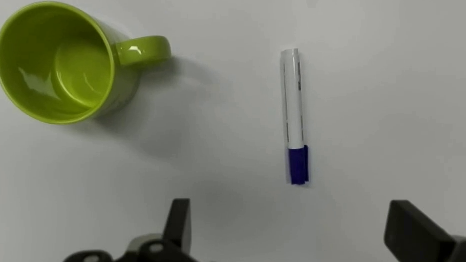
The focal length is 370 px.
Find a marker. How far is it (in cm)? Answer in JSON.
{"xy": [290, 56], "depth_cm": 34.6}
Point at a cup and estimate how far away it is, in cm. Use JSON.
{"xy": [70, 65], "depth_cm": 34.7}
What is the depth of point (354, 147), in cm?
36.9
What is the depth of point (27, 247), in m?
0.392
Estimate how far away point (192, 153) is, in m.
0.370
